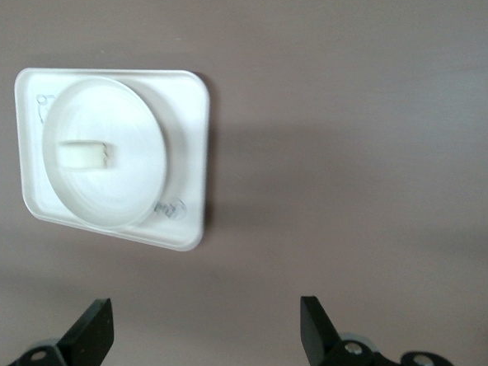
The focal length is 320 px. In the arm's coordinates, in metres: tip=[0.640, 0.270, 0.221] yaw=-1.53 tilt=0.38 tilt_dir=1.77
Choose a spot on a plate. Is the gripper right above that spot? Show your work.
Plate: pixel (98, 117)
Going straight down, the gripper lands at: (287, 206)
Error right in the picture ≈ -0.257 m
Error up in the picture ≈ 0.108 m
Picture right, in the arm's axes = (cos(yaw), sin(yaw)) = (cos(-1.53), sin(-1.53)) = (0.041, -0.999)
Picture up, in the arm's axes = (-sin(yaw), cos(yaw)) = (0.999, 0.041)
Move = error right × picture right + error up × picture up = -0.257 × (0.041, -0.999) + 0.108 × (0.999, 0.041) = (0.097, 0.261) m
New position = tip + move = (0.640, 0.270) + (0.097, 0.261) = (0.737, 0.531) m
Distance to move = √(0.097² + 0.261²) = 0.278 m
Lined up (within 0.02 m)? 0.278 ≥ 0.02, so no
